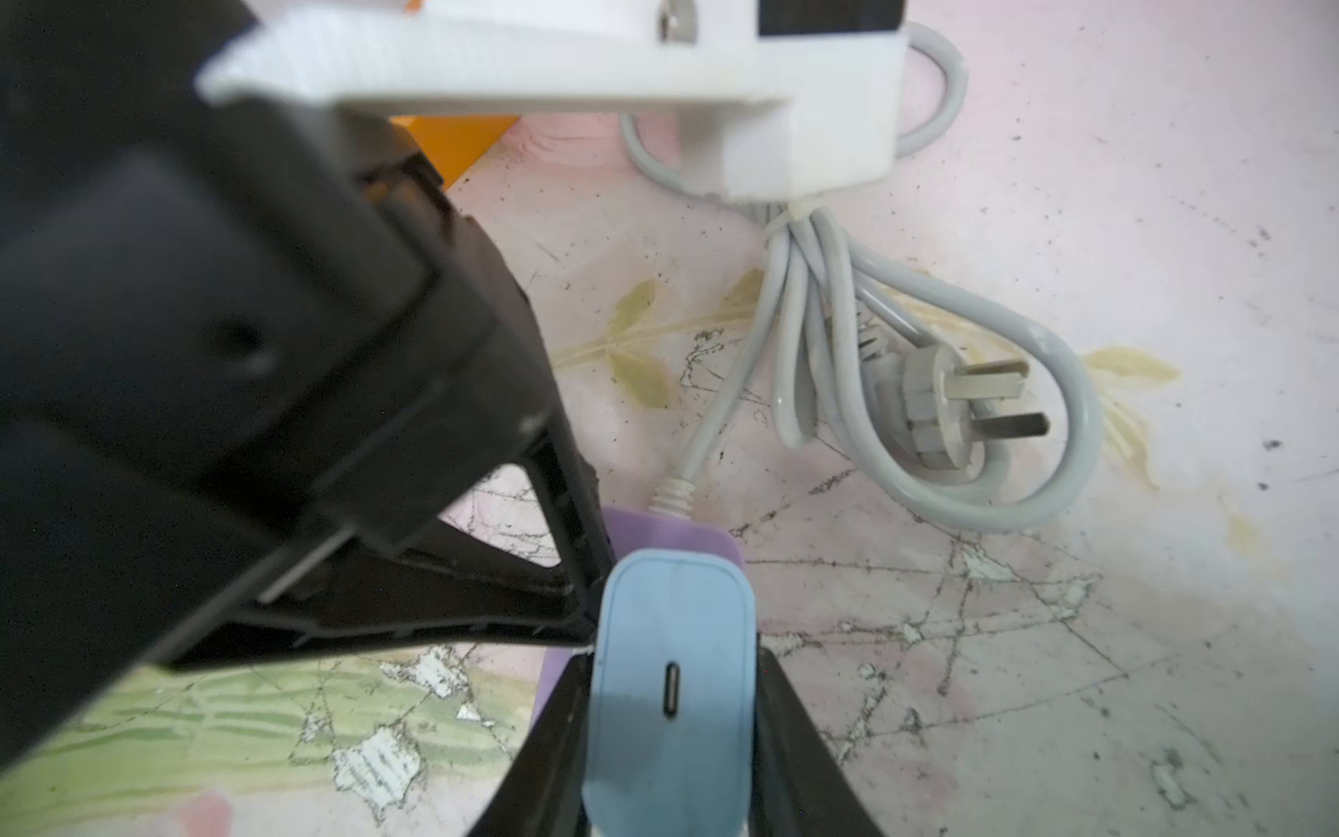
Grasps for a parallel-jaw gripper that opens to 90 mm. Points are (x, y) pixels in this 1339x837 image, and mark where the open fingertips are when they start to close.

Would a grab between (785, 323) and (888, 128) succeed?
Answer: No

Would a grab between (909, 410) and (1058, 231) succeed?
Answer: No

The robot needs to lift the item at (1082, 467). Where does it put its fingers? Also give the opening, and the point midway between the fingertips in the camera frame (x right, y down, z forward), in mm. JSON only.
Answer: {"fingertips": [[801, 467], [962, 284]], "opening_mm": 84, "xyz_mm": [75, -12, 157]}

